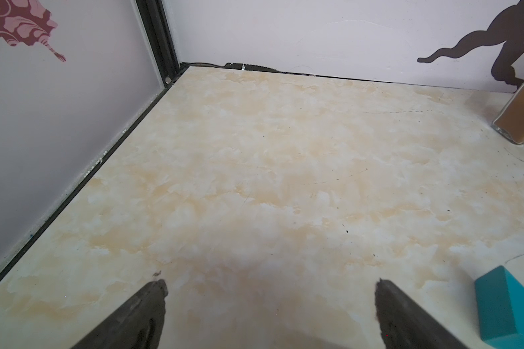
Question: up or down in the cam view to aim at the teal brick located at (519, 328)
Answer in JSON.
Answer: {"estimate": "down"}

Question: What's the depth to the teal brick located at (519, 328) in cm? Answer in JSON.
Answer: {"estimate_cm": 12.9}

